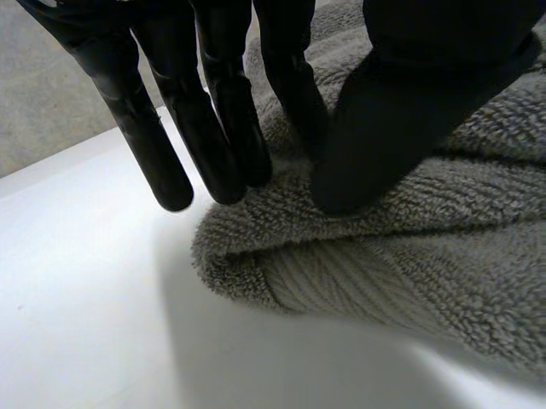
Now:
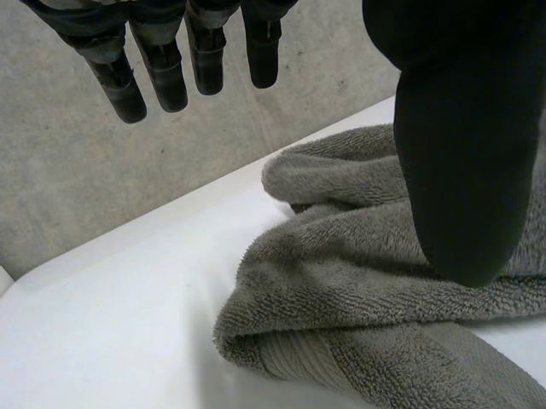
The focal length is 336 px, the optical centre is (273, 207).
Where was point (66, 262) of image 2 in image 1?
[21, 177]
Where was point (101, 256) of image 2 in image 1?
[62, 171]
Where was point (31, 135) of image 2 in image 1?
out of view
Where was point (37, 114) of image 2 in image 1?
out of view
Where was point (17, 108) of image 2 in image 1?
out of view
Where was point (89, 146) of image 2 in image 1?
[39, 32]
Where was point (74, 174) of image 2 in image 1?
[23, 69]
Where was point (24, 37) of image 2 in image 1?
out of view
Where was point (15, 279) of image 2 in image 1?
out of view
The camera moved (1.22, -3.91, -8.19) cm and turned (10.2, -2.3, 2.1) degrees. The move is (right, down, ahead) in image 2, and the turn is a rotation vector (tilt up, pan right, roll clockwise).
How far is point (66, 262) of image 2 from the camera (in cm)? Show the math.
Same point in image 1: (21, 177)
Lens distortion: small
Without the rotation = (21, 177) rotated by (-10.2, 2.3, -2.1) degrees = (41, 246)
Shift in x = 41 - 66 = -25 px
Pixels from centre = 41 - 273 = -232 px
Depth = (focal length · move right - pixels from centre · move ahead) / shift = (336 · 1.22 - (-232) · (-8.19)) / (-25) = (409.92 - 1900.08) / (-25) = -1490.16 / (-25) = 59.6 cm
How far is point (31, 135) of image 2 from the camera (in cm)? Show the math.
Same point in image 1: out of view, so can't triangulate
Depth by eye ≈ 58.5 cm
